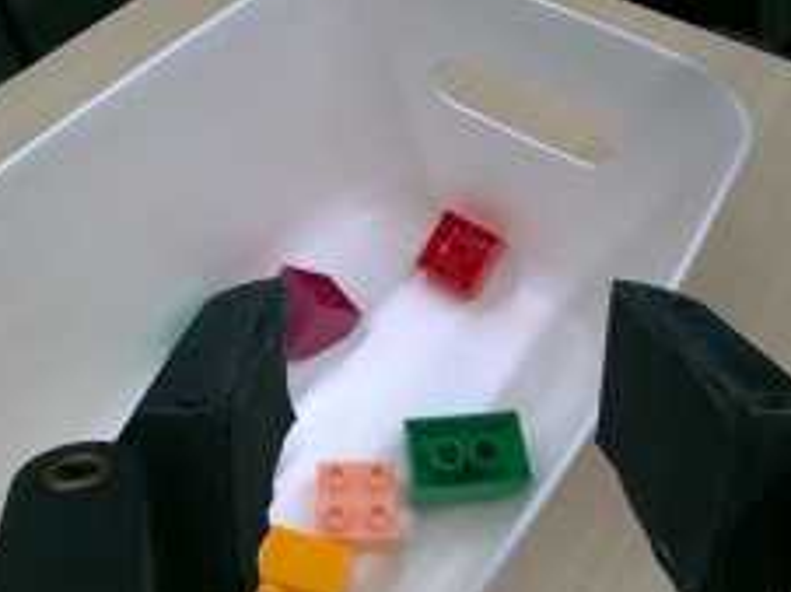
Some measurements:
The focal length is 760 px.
If the image were rotated 90 degrees clockwise, would the red brick at (460, 253) be below or above the magenta brick at (320, 310)?
A) below
B) above
Answer: A
For someone standing across from the camera and looking straight back at it, is the magenta brick at (320, 310) to the right or left of the red brick at (460, 253)?
A) right
B) left
Answer: A
